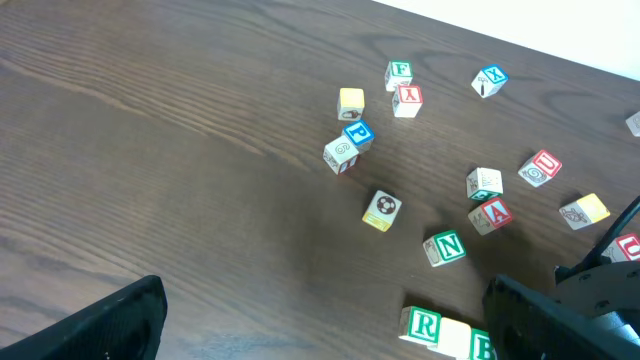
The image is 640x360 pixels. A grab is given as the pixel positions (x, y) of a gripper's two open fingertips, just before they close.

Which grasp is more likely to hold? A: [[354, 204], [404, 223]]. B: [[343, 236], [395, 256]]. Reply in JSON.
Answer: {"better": "A", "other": "misses"}

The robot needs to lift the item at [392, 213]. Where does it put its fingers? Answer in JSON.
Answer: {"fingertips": [[359, 203], [399, 225]]}

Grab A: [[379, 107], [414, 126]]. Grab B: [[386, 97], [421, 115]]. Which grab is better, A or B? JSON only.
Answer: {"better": "B", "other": "slips"}

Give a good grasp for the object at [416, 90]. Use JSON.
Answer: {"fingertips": [[381, 103], [426, 107]]}

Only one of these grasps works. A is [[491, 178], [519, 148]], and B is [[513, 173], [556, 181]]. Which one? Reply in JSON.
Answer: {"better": "B", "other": "misses"}

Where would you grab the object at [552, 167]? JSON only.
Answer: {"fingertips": [[513, 151], [549, 197]]}

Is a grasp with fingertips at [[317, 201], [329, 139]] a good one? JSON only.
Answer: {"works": false, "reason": "slips"}

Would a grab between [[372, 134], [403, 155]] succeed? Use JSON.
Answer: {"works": false, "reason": "finger_hits_object"}

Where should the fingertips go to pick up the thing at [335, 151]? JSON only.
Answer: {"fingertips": [[331, 137], [365, 165]]}

